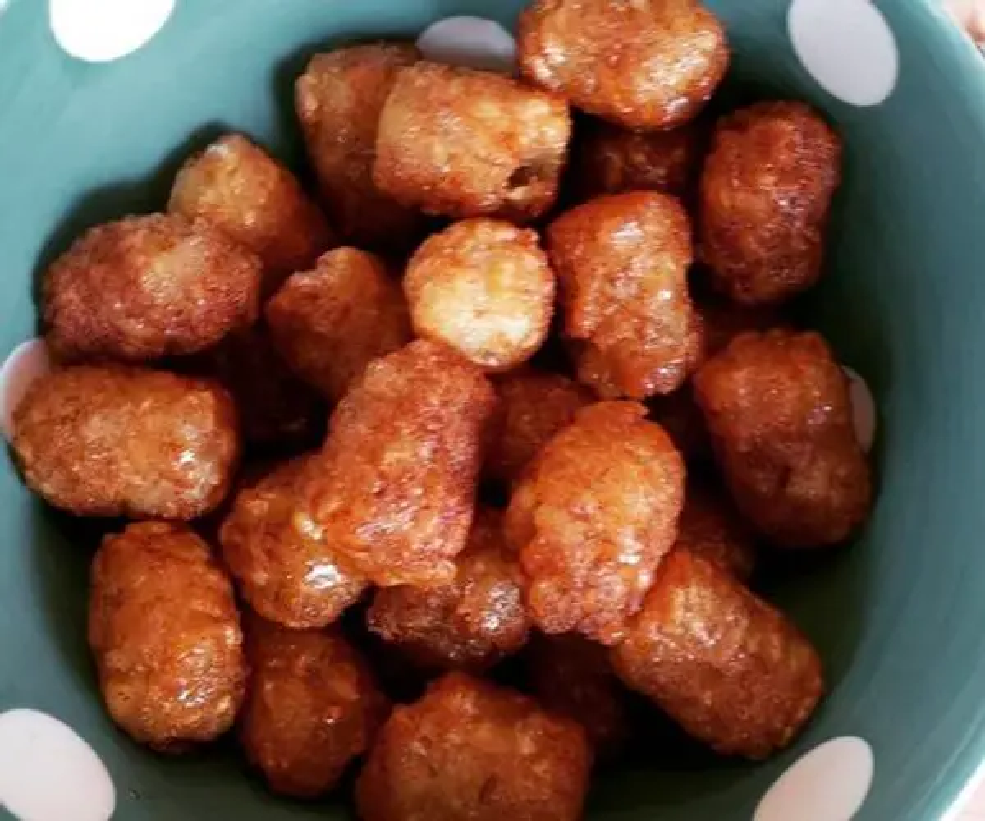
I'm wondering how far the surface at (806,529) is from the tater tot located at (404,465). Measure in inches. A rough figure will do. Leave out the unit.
2

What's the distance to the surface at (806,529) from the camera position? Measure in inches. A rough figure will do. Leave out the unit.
12

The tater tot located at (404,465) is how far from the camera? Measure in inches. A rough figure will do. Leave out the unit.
11

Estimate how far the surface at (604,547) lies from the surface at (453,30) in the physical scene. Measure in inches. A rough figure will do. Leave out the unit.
3

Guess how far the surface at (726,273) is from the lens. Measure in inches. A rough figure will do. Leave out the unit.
12

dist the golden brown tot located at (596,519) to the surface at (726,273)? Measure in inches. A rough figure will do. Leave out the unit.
2

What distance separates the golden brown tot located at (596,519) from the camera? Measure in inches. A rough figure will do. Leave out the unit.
11

